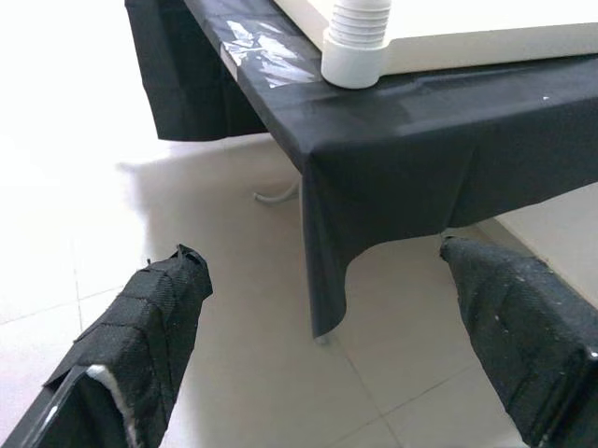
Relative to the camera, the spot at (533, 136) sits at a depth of 335mm.
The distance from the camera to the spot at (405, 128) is 294mm.
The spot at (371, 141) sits 281mm from the camera.
